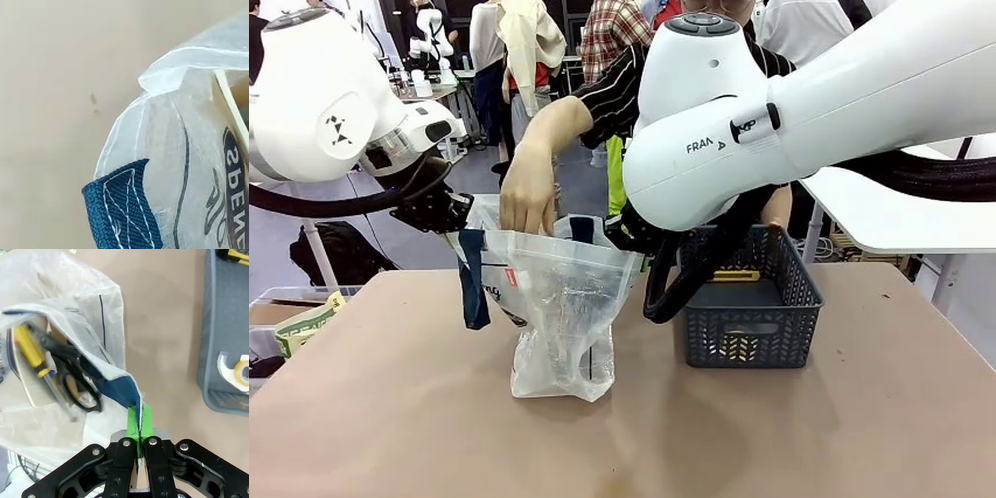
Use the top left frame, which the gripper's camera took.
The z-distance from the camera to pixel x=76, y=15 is 40.0 cm.
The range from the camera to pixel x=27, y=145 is 38.1 cm.
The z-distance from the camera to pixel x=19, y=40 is 39.8 cm.
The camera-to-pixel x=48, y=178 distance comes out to 37.5 cm.
